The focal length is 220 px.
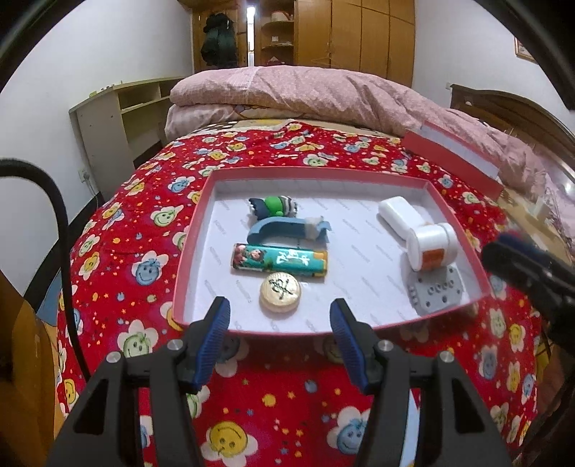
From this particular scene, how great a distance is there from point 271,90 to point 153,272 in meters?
0.70

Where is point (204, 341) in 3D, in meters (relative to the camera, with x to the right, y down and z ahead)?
(-0.030, 0.039, 0.080)

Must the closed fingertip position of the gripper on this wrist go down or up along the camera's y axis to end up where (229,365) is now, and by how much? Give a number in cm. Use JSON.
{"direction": "down", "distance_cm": 5.1}

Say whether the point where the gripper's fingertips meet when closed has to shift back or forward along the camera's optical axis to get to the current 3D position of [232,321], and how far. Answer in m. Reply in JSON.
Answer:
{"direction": "forward", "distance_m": 0.027}

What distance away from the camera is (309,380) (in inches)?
5.20

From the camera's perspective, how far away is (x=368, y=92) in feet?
1.96

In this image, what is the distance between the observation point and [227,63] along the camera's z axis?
83.64 inches

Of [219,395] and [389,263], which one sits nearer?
[219,395]

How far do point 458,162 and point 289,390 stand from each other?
1.732ft

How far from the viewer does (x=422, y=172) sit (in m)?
0.33

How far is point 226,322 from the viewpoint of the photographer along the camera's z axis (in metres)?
0.11

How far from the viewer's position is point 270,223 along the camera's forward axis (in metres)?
0.20

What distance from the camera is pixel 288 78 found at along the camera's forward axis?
63.7 centimetres

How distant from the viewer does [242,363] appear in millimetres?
139

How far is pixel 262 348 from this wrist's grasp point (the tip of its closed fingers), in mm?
44

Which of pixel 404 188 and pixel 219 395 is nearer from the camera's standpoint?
pixel 219 395

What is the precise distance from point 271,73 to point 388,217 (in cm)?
77.5

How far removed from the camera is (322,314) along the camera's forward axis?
0.16 m

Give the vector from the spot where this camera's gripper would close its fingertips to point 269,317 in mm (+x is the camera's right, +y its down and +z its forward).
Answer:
(-6, 20, 30)

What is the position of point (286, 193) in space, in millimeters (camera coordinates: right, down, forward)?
(10, -59, 250)

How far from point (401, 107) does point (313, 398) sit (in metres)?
0.89

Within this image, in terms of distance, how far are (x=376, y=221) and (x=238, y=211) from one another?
15.3 cm

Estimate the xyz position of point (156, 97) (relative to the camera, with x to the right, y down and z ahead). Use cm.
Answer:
(-89.5, -108.3, 116.8)

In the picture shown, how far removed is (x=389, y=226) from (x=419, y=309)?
101 millimetres

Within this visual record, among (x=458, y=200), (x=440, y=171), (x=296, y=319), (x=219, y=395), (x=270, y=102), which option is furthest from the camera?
(x=270, y=102)

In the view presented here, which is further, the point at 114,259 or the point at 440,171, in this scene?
the point at 440,171

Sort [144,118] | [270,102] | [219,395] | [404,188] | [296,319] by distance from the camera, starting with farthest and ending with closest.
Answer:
[144,118], [270,102], [404,188], [296,319], [219,395]
